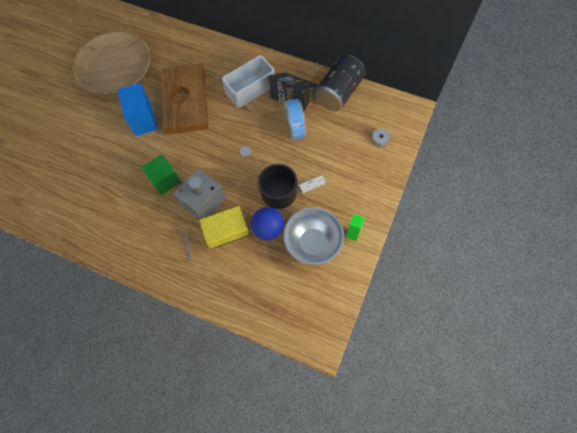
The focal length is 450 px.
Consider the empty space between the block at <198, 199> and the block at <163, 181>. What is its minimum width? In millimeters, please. 38
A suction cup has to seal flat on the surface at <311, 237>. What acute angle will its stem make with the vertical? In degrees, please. 0
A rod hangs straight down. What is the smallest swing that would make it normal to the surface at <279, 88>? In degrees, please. 90
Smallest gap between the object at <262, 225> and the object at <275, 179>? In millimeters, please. 14
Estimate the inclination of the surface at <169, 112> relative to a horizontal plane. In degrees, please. 0
